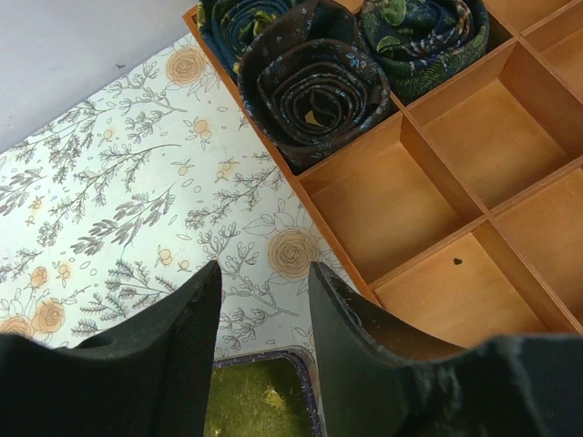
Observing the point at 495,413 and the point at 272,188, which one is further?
the point at 272,188

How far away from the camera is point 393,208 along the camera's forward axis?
0.293 m

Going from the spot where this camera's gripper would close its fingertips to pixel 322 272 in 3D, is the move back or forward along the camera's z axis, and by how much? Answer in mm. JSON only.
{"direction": "back", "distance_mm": 21}

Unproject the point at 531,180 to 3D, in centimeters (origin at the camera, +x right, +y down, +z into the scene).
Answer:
(16.4, -2.6, 27.9)

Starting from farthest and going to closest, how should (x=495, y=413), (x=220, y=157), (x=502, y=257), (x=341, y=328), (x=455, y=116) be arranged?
(x=220, y=157) → (x=455, y=116) → (x=502, y=257) → (x=341, y=328) → (x=495, y=413)

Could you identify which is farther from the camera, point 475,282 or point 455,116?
point 455,116

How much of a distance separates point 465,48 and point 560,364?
0.839 feet

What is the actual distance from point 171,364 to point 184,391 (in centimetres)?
1.4

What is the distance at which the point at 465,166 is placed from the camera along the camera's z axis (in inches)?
11.40

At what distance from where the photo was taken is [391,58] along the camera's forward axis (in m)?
0.257

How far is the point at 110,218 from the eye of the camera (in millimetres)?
340

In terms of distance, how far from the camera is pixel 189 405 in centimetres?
8.5

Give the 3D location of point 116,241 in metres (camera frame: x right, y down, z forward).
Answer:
(-0.153, 0.020, 0.333)

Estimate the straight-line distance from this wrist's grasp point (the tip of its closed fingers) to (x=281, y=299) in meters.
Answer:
0.154

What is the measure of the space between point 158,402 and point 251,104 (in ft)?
0.733

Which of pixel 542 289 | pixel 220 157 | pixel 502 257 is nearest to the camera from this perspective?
pixel 542 289

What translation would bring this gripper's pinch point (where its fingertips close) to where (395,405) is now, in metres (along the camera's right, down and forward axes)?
(0.024, 0.005, -0.096)

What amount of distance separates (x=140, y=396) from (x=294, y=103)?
26.2 centimetres

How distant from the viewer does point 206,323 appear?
0.352 feet

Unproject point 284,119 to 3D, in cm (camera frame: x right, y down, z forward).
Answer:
(-0.5, -6.9, 27.7)

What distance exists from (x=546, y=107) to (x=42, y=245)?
1.368 ft

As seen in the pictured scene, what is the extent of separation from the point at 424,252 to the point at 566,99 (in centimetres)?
13.0

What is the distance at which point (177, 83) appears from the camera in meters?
0.357

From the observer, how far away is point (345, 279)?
0.291 metres

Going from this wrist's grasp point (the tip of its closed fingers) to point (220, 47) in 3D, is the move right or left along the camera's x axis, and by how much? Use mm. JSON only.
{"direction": "left", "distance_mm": 43}

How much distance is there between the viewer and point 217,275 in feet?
0.418

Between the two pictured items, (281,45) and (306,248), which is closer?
(281,45)
